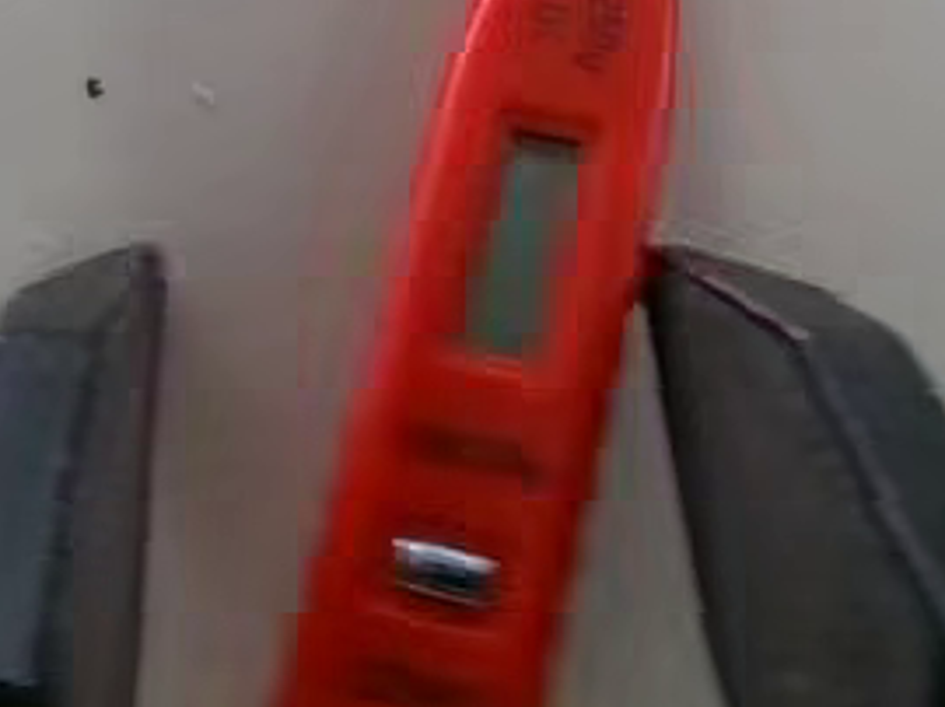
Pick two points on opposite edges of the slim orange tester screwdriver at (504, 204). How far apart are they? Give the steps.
Physical size ≈ 1.7 cm
Endpoints: (415, 183), (647, 238)
Size in pixels = sqrt((647 - 415)^2 + (238 - 183)^2) = 238 px
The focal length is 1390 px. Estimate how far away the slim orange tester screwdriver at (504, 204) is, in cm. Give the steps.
Distance = focal length * physical size / size in pixels = 1390 * 1.7 / 238 = 9.9 cm
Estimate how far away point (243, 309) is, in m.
0.102
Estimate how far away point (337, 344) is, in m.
0.102
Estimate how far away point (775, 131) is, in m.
0.108
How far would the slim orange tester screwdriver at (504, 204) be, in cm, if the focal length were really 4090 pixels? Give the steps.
Distance = focal length * physical size / size in pixels = 4090 * 1.7 / 238 = 29.2 cm
